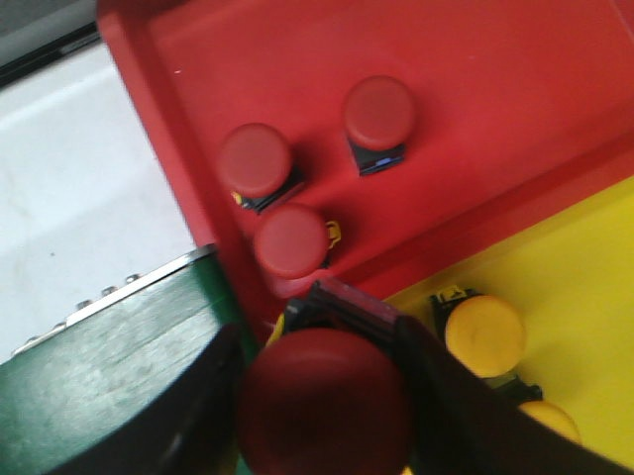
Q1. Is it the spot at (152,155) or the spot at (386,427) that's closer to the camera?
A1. The spot at (386,427).

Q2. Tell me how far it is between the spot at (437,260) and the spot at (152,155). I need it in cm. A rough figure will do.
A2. About 20 cm.

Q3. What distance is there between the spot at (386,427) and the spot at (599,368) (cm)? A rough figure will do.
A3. About 27 cm.

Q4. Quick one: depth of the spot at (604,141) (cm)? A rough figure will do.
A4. About 31 cm.

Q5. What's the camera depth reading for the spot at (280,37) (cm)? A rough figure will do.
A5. About 33 cm.

